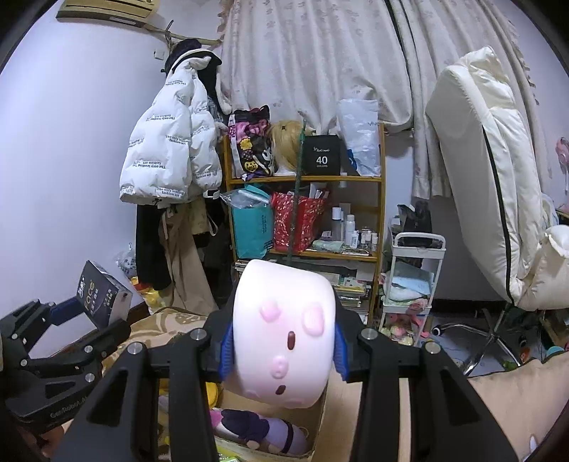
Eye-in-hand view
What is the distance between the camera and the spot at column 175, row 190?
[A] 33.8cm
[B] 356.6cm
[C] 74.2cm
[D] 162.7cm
C
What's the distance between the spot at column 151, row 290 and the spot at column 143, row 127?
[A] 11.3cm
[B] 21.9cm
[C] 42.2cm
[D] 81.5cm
D
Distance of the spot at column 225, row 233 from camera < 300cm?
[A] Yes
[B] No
A
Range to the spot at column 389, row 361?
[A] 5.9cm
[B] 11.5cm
A
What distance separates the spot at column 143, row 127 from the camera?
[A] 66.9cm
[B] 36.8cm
A
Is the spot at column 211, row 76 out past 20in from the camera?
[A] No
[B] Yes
B
